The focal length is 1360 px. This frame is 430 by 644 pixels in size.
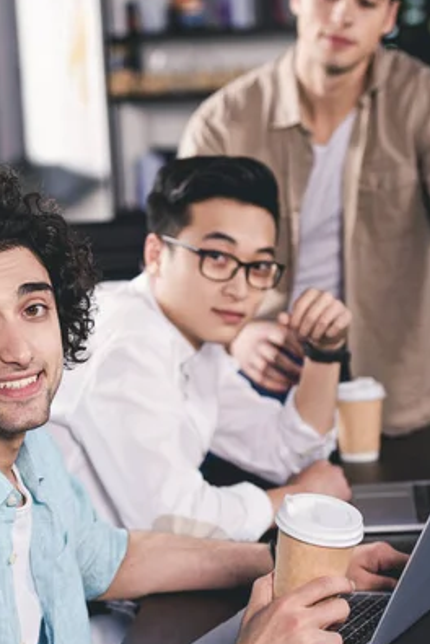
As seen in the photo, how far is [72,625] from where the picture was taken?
61.3 inches

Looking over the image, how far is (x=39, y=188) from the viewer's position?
5.87 ft

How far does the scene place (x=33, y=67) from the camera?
43.7 feet

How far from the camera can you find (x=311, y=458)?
2.35m

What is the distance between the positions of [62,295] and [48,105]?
11700 millimetres

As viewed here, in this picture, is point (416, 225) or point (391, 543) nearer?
point (391, 543)

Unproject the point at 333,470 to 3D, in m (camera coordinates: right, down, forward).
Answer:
(0.19, 0.24, 2.23)

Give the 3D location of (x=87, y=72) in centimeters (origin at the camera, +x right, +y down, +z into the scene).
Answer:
(-102, -199, 1084)

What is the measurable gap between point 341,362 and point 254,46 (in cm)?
502

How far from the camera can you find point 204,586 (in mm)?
1809

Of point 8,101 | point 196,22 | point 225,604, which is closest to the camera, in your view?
point 225,604

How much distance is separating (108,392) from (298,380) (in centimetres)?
55

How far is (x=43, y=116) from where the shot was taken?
13248 mm

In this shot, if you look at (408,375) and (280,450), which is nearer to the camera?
(280,450)

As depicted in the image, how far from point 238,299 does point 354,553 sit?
21.8 inches

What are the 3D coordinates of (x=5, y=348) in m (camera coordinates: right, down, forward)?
(-0.22, 0.03, 1.44)

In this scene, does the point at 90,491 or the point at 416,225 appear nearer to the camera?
the point at 90,491

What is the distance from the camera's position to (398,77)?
114 inches

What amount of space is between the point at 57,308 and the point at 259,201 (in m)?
0.62

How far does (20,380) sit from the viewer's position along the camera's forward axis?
4.81 ft

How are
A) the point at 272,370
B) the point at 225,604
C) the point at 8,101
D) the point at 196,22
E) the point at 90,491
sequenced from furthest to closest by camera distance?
1. the point at 8,101
2. the point at 196,22
3. the point at 272,370
4. the point at 90,491
5. the point at 225,604

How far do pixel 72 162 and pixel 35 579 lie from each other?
11.8 metres

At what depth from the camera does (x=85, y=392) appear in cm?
211
